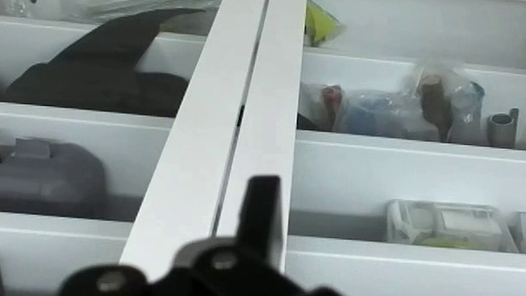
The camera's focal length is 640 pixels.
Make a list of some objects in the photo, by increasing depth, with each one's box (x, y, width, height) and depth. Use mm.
1. clear plastic box: [386, 200, 130, 52]; 838 mm
2. black fabric item: [4, 10, 192, 107]; 973 mm
3. clear plastic bag: [332, 91, 108, 50]; 991 mm
4. clear plastic bag: [408, 62, 76, 83]; 1040 mm
5. clear plastic bag: [298, 83, 46, 48]; 1058 mm
6. clear plastic bag: [305, 0, 41, 47]; 1277 mm

